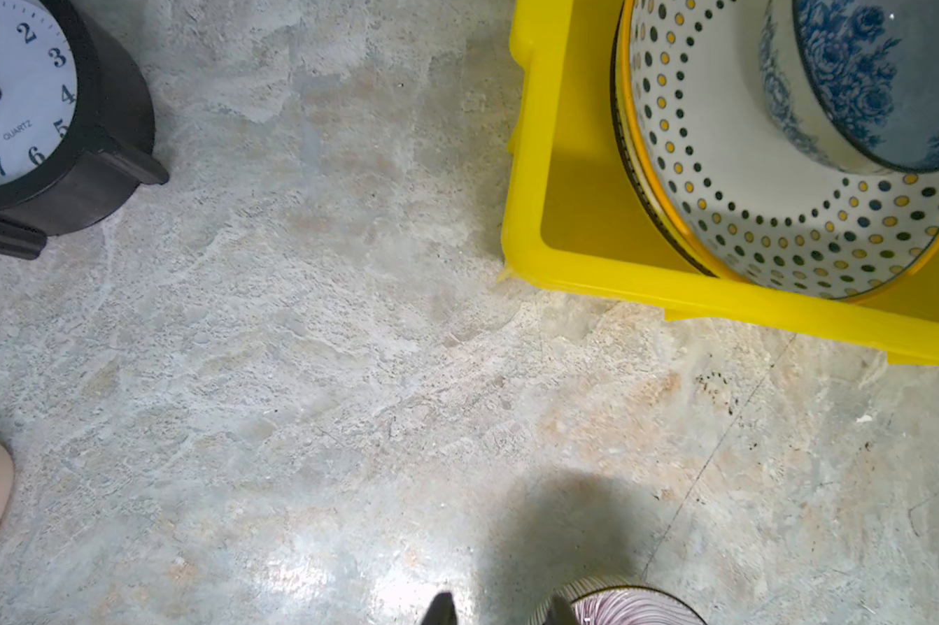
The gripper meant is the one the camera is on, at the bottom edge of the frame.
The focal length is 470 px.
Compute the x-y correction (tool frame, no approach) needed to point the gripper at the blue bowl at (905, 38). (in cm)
20.8 cm to the right, then 11.1 cm up
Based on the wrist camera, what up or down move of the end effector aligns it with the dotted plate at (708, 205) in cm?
4.0 cm up
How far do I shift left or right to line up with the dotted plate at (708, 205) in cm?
11.1 cm to the right
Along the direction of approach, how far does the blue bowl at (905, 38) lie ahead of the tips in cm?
21.2 cm
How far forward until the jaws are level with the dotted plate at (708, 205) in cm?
18.4 cm
